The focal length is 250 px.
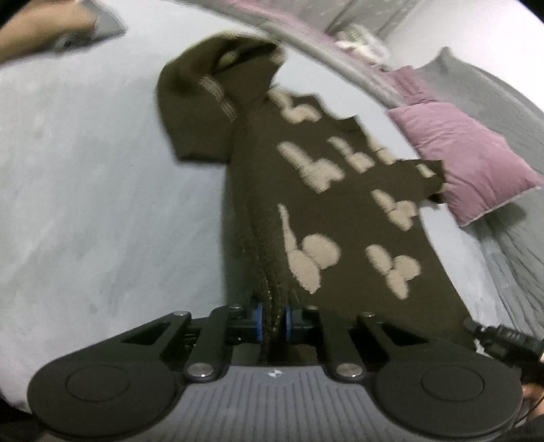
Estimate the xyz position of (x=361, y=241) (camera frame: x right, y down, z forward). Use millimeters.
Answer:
(101, 6, 281)

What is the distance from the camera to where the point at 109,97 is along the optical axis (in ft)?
0.71

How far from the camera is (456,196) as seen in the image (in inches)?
25.17

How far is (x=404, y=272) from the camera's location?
0.29m

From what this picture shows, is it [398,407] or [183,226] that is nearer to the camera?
[398,407]

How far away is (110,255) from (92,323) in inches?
1.94

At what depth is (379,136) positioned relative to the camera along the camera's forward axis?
640 millimetres

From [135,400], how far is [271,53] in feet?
1.30

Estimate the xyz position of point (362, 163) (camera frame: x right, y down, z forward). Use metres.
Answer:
(0.153, -0.124, 0.405)

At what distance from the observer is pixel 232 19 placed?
28.45 inches

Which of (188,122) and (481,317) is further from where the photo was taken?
(481,317)

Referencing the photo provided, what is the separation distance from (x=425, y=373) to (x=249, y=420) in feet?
0.15

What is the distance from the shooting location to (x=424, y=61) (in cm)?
141.8

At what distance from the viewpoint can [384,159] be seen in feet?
1.53

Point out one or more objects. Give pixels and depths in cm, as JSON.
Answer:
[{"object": "pale grey bed cover", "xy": [102, 204], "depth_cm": 16.2}, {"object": "purple pillow", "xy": [470, 164], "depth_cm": 61.7}, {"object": "dark brown sweater", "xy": [346, 218], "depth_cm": 29.1}]

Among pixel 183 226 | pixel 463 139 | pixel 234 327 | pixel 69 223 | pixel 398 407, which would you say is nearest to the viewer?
pixel 398 407

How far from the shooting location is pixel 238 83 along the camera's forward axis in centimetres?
28.4

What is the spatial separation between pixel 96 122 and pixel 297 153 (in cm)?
24.1
